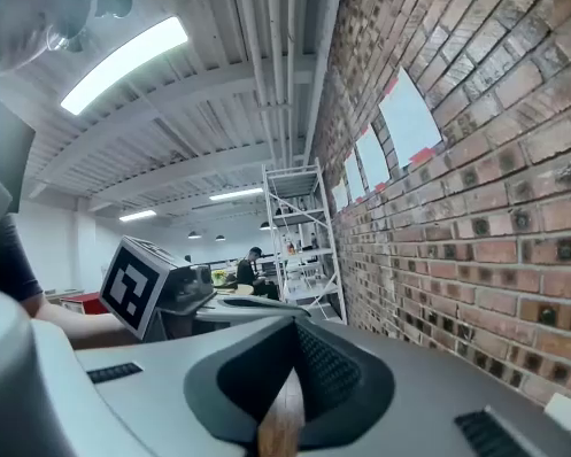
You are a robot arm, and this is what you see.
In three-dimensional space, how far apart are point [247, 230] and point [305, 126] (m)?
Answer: Around 2.47 metres, point to point.
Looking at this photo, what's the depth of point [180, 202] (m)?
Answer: The camera is 3.63 metres from point [180, 202].
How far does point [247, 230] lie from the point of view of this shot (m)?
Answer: Its depth is about 3.90 metres.
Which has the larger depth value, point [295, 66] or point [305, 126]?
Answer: Farther: point [305, 126]
